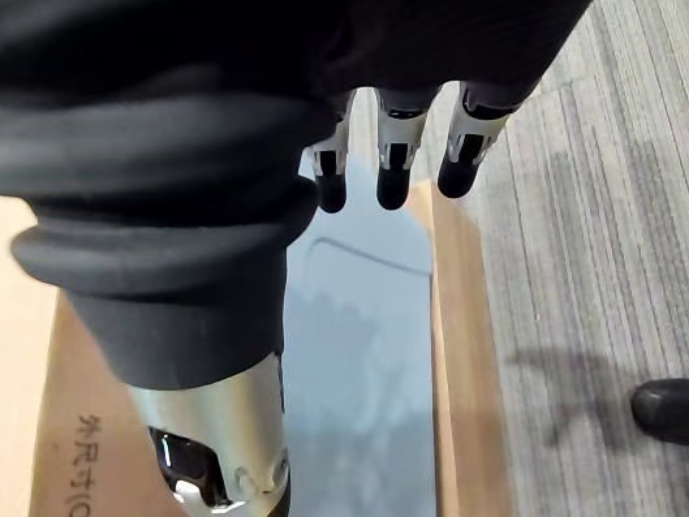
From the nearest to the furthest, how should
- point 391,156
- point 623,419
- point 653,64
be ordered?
point 391,156 → point 623,419 → point 653,64

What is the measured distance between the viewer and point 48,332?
0.542ft

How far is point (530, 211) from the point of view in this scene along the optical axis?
1.993 ft

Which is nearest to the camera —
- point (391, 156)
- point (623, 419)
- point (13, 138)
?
point (13, 138)

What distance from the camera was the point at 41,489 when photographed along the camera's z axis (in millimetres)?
148

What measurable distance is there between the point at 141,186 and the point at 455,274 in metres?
0.49

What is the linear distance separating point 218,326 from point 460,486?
0.42m

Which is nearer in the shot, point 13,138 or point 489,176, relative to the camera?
point 13,138

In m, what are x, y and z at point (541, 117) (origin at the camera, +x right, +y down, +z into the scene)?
(0.299, -0.213, 0.636)

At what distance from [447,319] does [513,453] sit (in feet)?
0.80

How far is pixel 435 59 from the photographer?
8.1 cm

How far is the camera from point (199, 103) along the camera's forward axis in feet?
0.16

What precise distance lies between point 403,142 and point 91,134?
12.8cm

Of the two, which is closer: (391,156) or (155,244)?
(155,244)

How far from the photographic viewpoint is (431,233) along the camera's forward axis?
1.549 feet

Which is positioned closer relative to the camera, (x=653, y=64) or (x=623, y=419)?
(x=623, y=419)

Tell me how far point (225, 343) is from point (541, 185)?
2.092ft

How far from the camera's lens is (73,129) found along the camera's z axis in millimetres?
48

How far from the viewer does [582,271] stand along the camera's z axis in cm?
54.8

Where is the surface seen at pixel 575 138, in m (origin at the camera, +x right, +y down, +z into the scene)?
(0.331, -0.171, 0.600)

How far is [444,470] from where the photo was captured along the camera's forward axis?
38.1 centimetres

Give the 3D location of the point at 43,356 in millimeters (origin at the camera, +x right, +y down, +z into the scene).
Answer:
(-128, 42, 163)

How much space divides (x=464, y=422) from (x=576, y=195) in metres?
0.36
